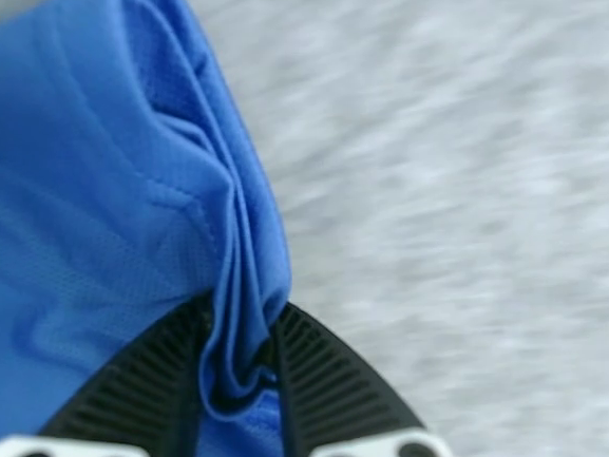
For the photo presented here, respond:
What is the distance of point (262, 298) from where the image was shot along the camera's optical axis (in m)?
0.11

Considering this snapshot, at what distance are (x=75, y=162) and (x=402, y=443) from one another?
0.08 m

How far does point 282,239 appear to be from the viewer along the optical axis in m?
0.11

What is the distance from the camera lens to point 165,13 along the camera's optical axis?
88 millimetres

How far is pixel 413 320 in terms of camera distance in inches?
4.82

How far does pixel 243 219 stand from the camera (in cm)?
10.2

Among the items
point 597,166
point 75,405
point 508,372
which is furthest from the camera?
point 508,372

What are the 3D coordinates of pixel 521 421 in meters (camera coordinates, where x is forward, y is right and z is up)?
(0.136, 0.059, -0.053)

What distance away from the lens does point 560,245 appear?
11.4 centimetres

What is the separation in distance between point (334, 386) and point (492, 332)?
0.169 feet

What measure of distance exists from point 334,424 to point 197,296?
0.04 m

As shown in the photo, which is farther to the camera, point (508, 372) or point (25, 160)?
point (508, 372)

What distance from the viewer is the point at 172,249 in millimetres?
108

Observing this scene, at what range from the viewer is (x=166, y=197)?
101 millimetres

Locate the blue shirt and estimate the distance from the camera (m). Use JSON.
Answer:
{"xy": [81, 196], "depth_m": 0.103}

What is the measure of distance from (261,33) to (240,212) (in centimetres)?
3.7

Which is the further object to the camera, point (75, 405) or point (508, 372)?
point (508, 372)

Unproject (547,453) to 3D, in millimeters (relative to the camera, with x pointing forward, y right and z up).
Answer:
(140, 68, -63)
